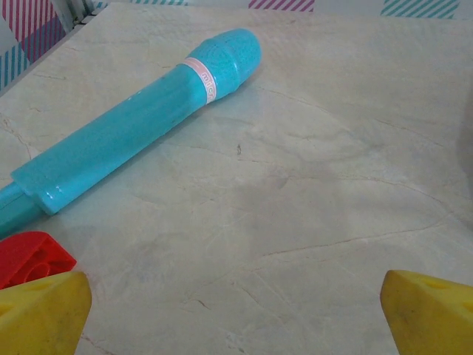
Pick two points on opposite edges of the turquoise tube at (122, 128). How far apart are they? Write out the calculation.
Actual span: about 3.2 cm
Opposite edges: (110, 110), (138, 152)
Span in the image = sqrt((138 - 110)^2 + (152 - 110)^2) = 50 px
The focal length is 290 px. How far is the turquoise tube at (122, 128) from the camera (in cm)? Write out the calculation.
Depth = focal length * actual span / span in the image = 290 * 3.2 / 50 = 18.6 cm
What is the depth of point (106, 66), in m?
0.29
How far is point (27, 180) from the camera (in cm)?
15.6
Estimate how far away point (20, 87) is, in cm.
26.9
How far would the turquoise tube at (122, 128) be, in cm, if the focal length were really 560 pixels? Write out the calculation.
Depth = focal length * actual span / span in the image = 560 * 3.2 / 50 = 35.8 cm
